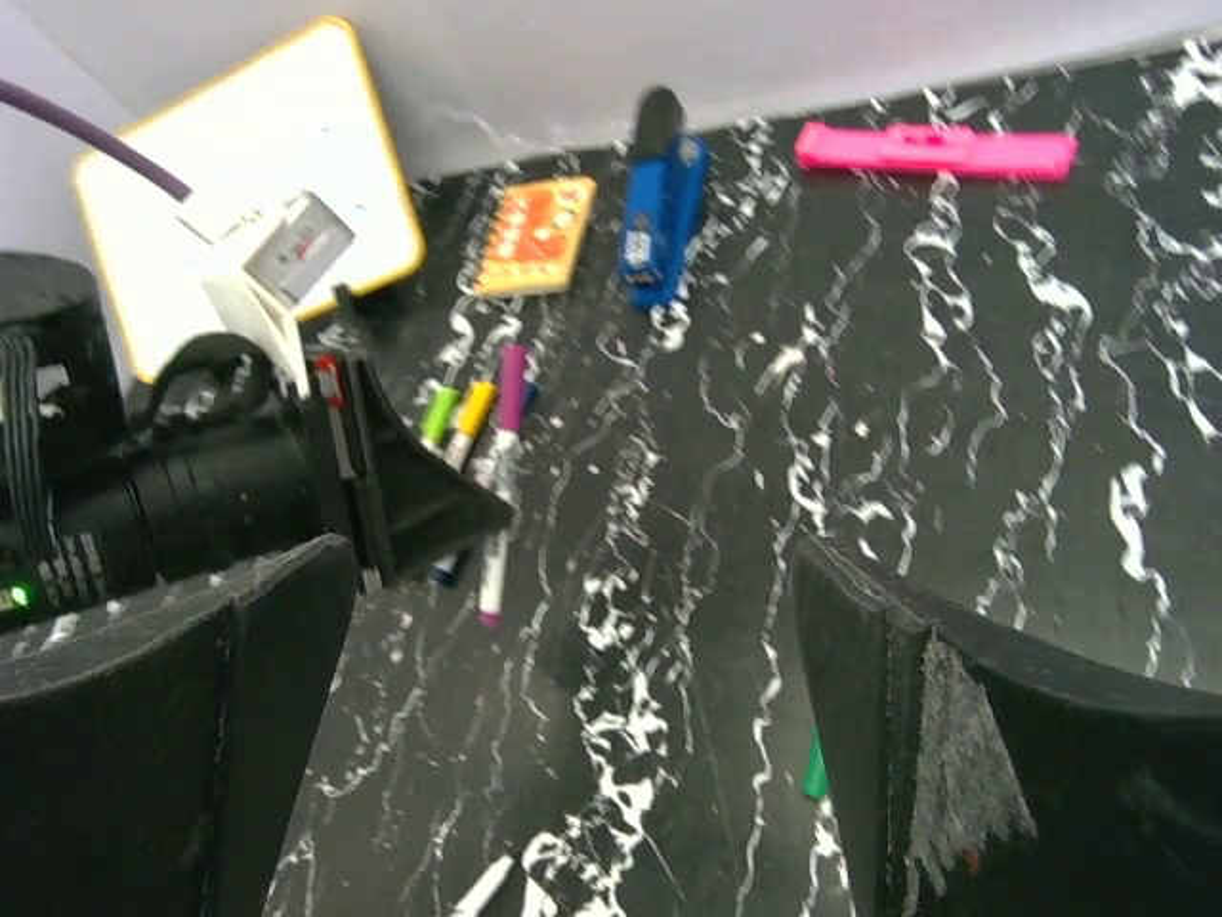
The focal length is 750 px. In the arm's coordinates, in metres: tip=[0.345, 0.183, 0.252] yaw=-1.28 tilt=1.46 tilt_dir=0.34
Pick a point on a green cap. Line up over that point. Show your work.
Green cap: pixel (443, 402)
Going straight down, the gripper lands at: (812, 761)
Gap right in the picture ~ -0.210 m
Gap up in the picture ~ 0.252 m
Picture right, in the arm's axes = (cos(yaw), sin(yaw)) = (cos(-1.28), sin(-1.28)) = (0.287, -0.958)
Picture up, in the arm's axes = (-sin(yaw), cos(yaw)) = (0.958, 0.287)
Move = gap right * picture right + gap up * picture up = -0.210 * (0.287, -0.958) + 0.252 * (0.958, 0.287) = (0.181, 0.274) m
Target = tip + move = (0.345, 0.183) + (0.181, 0.274) = (0.526, 0.457) m
Length of the move = sqrt(0.181**2 + 0.274**2) = 0.328 m
Lined up to begin with (within 0.02 m)? 0.328 >= 0.02, so no
